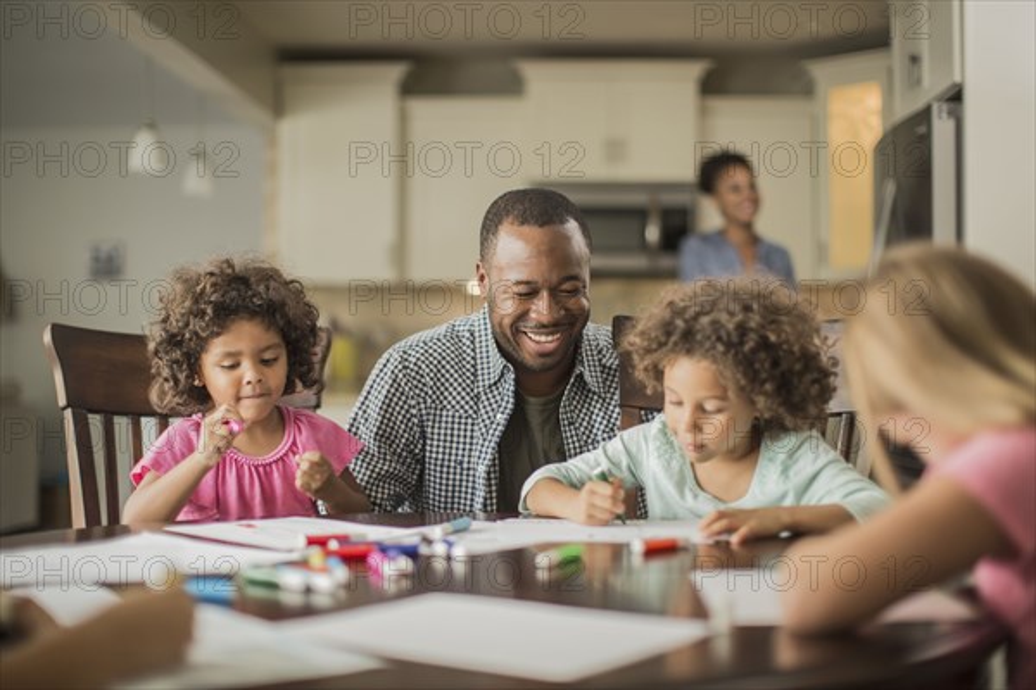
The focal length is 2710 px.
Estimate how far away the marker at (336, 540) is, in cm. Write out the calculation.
Opposite edges: (304, 538), (362, 538)
Actual size parallel to the image plane ≈ 5.9 cm
Apparent size = 362 - 304 = 58 px
Depth = focal length · actual size / apparent size = 2710 · 5.9 / 58 = 275.7 cm
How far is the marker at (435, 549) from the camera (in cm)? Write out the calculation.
Opposite edges: (419, 548), (457, 548)
Actual size parallel to the image plane ≈ 3.8 cm
Apparent size = 457 - 419 = 38 px
Depth = focal length · actual size / apparent size = 2710 · 3.8 / 38 = 271.0 cm
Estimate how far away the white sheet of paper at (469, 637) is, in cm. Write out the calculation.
Opposite edges: (284, 626), (708, 631)
Actual size parallel to the image plane ≈ 33.3 cm
Apparent size = √((708 - 284)² + (631 - 626)²) = 424 px
Depth = focal length · actual size / apparent size = 2710 · 33.3 / 424 = 212.8 cm
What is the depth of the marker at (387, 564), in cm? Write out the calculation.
Opposite edges: (366, 563), (415, 565)
Actual size parallel to the image plane ≈ 4.8 cm
Apparent size = √((415 - 366)² + (565 - 563)²) = 49 px
Depth = focal length · actual size / apparent size = 2710 · 4.8 / 49 = 265.5 cm
